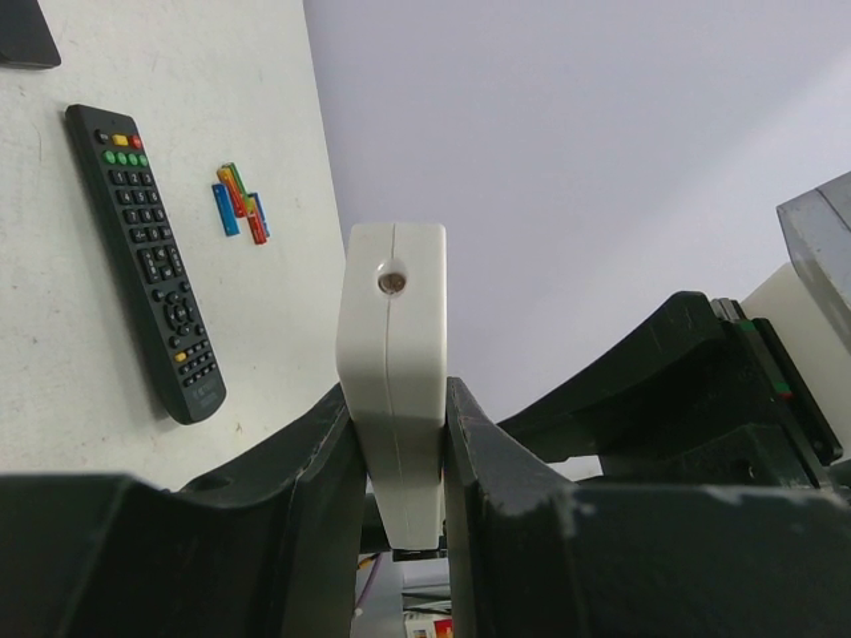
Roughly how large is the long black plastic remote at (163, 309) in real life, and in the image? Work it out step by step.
Physical size ≈ 18.1 cm
Endpoints: (95, 109), (201, 419)
Size in pixels = sqrt((201 - 95)^2 + (419 - 109)^2) = 328 px
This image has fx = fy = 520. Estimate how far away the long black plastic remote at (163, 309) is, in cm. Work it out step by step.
Depth = focal length * physical size / size in pixels = 520 * 18.1 / 328 = 28.7 cm
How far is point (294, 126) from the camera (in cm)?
65.3
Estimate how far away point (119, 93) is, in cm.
32.0
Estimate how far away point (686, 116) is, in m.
0.776
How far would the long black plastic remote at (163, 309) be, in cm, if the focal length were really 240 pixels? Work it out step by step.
Depth = focal length * physical size / size in pixels = 240 * 18.1 / 328 = 13.2 cm
